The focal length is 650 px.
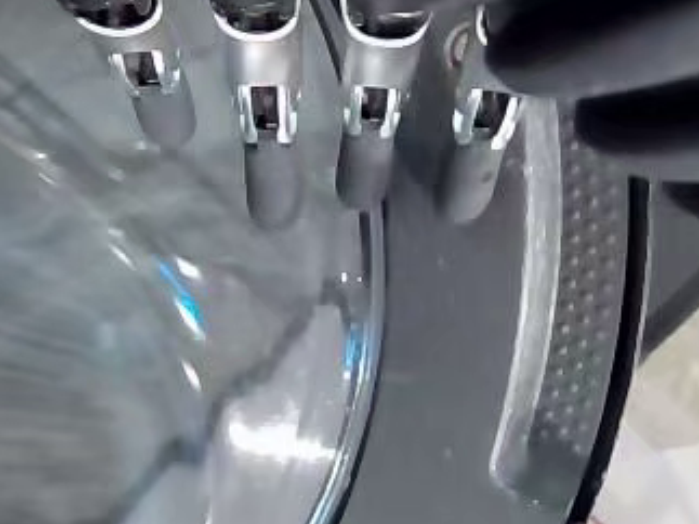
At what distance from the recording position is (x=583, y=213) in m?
0.165

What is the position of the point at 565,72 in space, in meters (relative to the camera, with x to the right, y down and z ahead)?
(0.023, -0.020, 0.068)

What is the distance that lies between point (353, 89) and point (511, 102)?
0.035 m

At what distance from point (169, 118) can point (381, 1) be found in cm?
8.1

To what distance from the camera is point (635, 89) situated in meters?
0.073

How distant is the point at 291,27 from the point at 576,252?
0.088 m

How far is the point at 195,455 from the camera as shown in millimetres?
211

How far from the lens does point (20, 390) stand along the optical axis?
21.3 cm

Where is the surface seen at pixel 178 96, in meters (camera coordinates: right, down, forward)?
(-0.038, -0.038, 0.152)

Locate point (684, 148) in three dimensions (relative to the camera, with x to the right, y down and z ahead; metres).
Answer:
(0.038, -0.013, 0.071)

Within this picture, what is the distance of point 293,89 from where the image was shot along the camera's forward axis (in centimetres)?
14.8

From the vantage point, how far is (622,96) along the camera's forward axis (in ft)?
0.245

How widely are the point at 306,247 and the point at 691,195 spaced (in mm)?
126

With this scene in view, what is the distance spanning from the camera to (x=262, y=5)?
0.127m

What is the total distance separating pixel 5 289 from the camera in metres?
0.211

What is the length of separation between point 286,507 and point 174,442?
1.72 inches

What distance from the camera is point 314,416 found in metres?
0.184
